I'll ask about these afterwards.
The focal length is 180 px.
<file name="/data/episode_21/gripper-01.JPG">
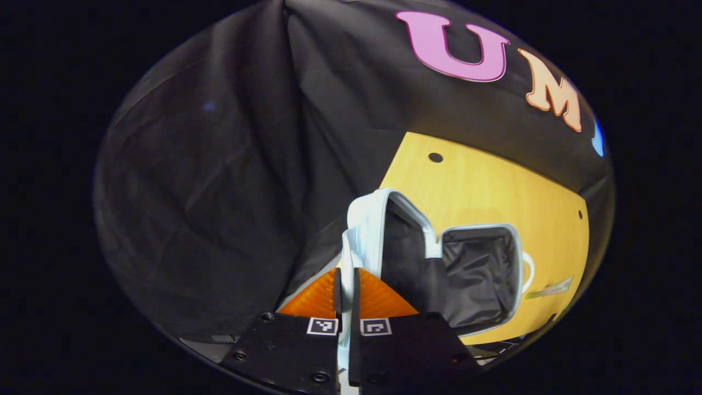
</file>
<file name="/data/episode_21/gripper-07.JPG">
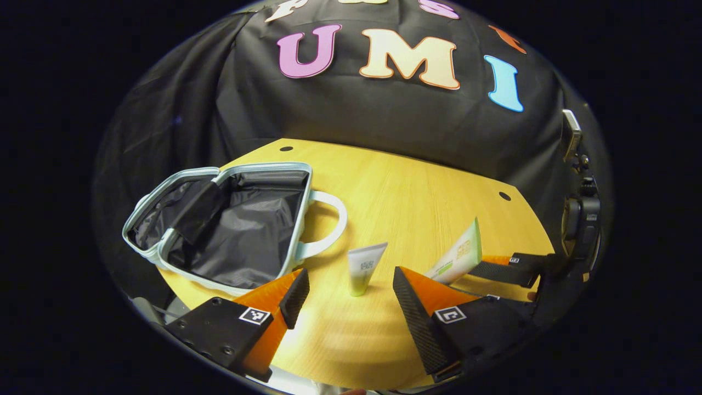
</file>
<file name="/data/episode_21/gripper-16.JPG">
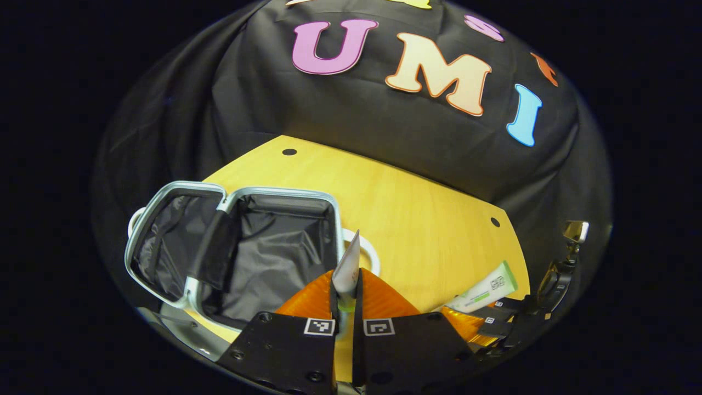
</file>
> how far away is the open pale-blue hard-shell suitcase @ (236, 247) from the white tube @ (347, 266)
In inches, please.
10.6 inches
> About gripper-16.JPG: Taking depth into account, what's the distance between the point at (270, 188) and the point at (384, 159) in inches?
17.5 inches
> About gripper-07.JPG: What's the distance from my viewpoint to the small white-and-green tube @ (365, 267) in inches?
6.2 inches
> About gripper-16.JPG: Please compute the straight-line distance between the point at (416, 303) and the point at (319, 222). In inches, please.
10.8 inches
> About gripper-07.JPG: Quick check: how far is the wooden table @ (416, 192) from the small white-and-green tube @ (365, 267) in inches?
12.6 inches
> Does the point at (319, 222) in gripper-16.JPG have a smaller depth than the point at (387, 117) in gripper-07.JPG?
yep
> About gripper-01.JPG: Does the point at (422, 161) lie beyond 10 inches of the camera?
yep
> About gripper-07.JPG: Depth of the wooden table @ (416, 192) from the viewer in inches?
16.6 inches
